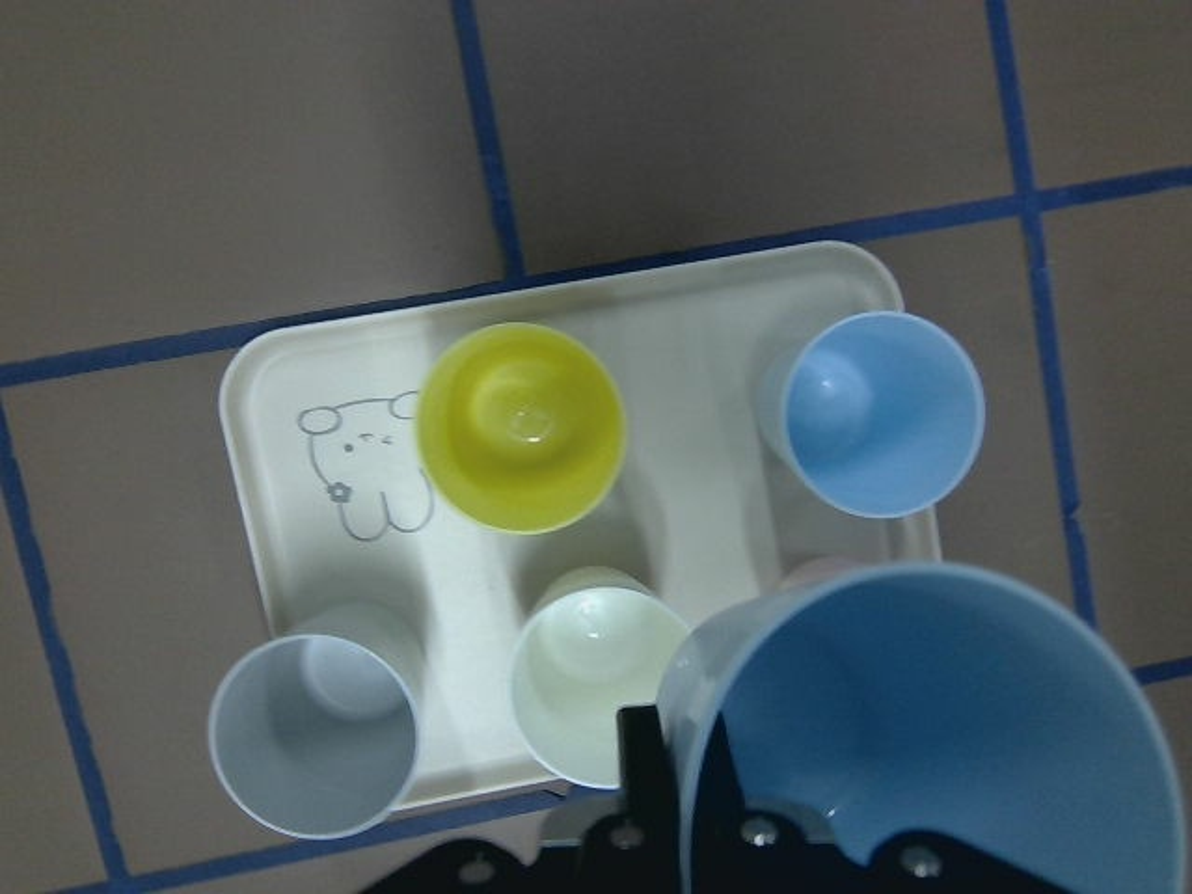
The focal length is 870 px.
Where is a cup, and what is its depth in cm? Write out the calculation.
Location: (311, 721)
Edge pixels: (209, 720), (416, 720)
Apparent span = 416 - 209 = 207 px
Physical span ~ 8.2 cm
Depth = focal length * physical span / apparent span = 870 * 8.2 / 207 = 34.5 cm
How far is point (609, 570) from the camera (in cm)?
38.9
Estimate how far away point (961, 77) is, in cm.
39.6
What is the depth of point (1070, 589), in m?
0.429
